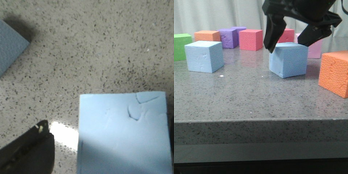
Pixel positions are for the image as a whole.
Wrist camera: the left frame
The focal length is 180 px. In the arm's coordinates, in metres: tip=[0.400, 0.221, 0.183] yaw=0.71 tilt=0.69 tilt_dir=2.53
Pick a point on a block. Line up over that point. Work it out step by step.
Block: pixel (123, 132)
Going straight down, the gripper lands at: (111, 131)
Offset right in the picture ~ 0.008 m
Offset up in the picture ~ 0.000 m
Picture right, in the arm's axes = (cos(yaw), sin(yaw)) = (cos(0.71), sin(0.71)) = (0.758, 0.652)
Picture up, in the arm's axes = (-sin(yaw), cos(yaw)) = (-0.652, 0.758)
Move = offset right * picture right + offset up * picture up = 0.008 * (0.758, 0.652) + 0.000 * (-0.652, 0.758) = (0.006, 0.005) m
Goal = tip + move = (0.400, 0.221) + (0.006, 0.005) = (0.406, 0.226) m
Distance to move = sqrt(0.006**2 + 0.005**2) = 0.008 m
Lined up before the move (within 0.02 m)? 0.008 < 0.02, so yes
